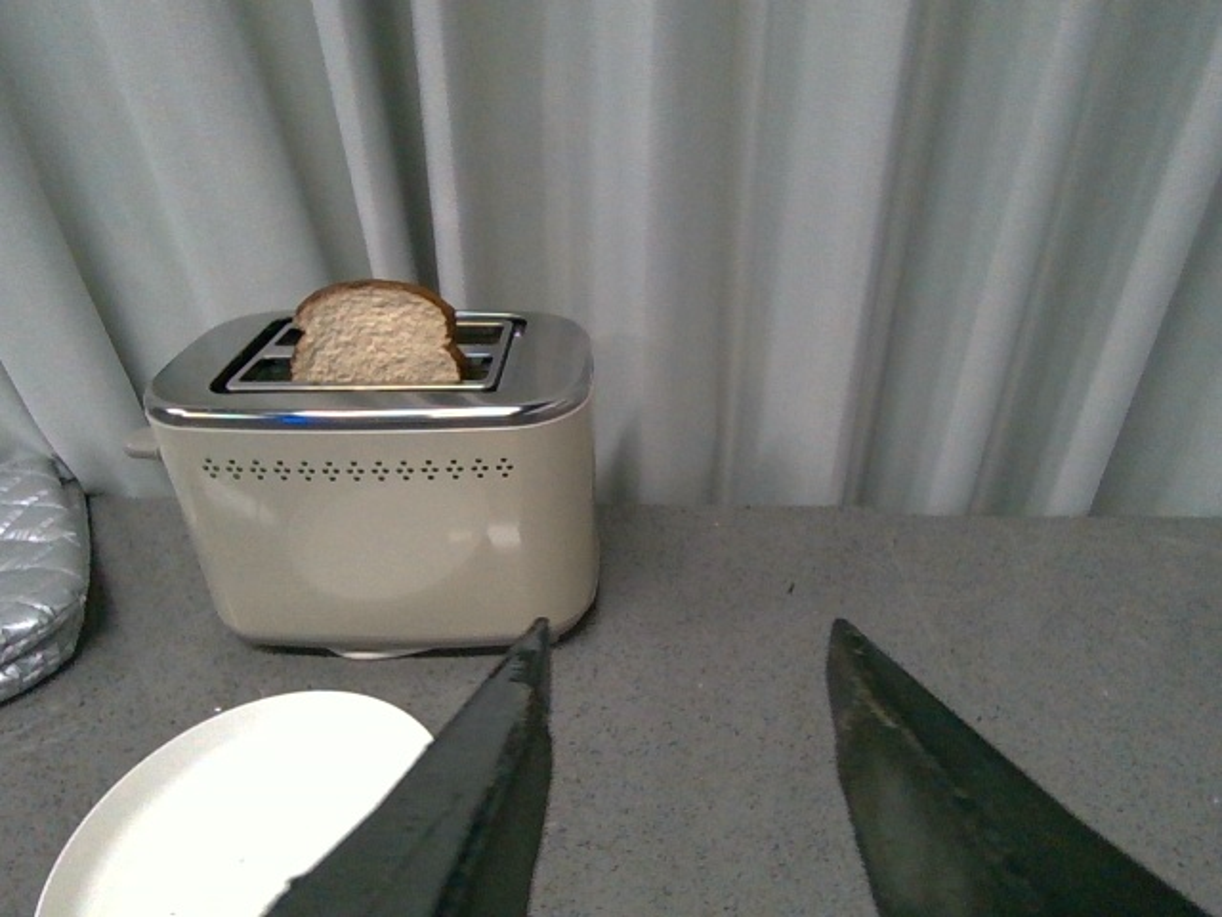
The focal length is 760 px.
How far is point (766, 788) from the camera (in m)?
0.403
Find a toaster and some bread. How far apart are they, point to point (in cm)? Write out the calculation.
Toaster: at (371, 520), depth ≈ 42.3 cm
Bread: at (371, 333), depth ≈ 43.2 cm
Offset across the image ≈ 10.6 cm
Depth offset = 43.2 - 42.3 = 0.9 cm
Distance = sqrt(offset across the image^2 + depth offset^2) = sqrt(10.6^2 + 0.9^2) = 10.6 cm
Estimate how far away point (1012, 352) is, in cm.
57.5
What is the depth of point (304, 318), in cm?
42.8
